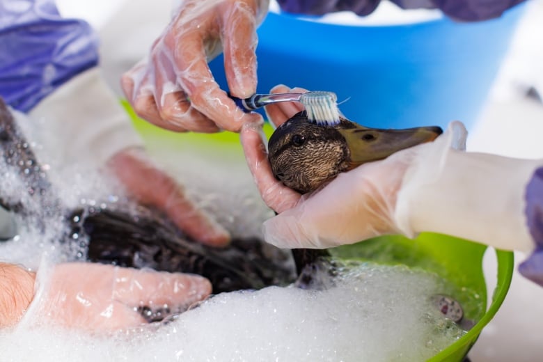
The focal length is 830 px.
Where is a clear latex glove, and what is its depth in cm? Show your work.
Position in the image: (400, 195)
Endpoints: (262, 195), (523, 198)
Span in pixels = √((523 - 262)² + (198 - 195)²) = 261 px
Real span ≈ 16.4 cm
Distance = focal length · real span / span in pixels = 830 · 16.4 / 261 = 52.2 cm
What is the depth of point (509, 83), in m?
1.146
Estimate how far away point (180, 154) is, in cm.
94.3
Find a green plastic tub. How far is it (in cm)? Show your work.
Position in the image: (388, 248)
Endpoints: (123, 103), (499, 303)
Span in pixels = √((499 - 123)² + (303 - 103)²) = 426 px
Real span ≈ 37.7 cm
Distance = focal length · real span / span in pixels = 830 · 37.7 / 426 = 73.5 cm
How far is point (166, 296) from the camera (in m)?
0.670
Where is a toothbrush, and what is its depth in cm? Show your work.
Position in the image: (310, 100)
Endpoints: (230, 97), (337, 108)
Span in pixels = √((337 - 230)² + (108 - 97)²) = 108 px
Real span ≈ 7.3 cm
Distance = focal length · real span / span in pixels = 830 · 7.3 / 108 = 56.1 cm
